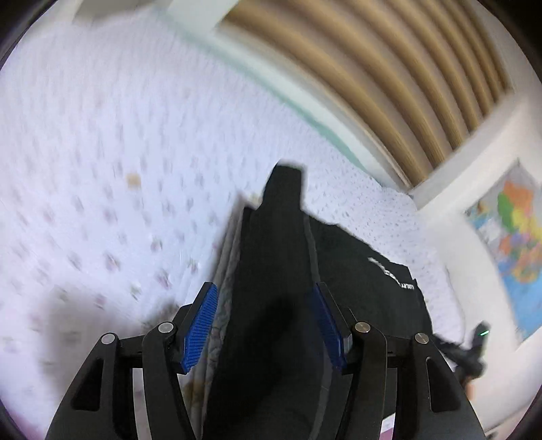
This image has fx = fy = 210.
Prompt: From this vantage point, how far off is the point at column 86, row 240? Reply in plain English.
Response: About 14.6cm.

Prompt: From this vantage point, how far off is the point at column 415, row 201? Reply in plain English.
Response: About 106.2cm.

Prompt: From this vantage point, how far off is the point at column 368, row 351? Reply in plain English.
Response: About 6.1cm.

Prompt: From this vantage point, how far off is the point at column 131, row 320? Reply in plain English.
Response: About 13.9cm.

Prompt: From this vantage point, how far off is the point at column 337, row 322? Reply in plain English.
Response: About 8.2cm.

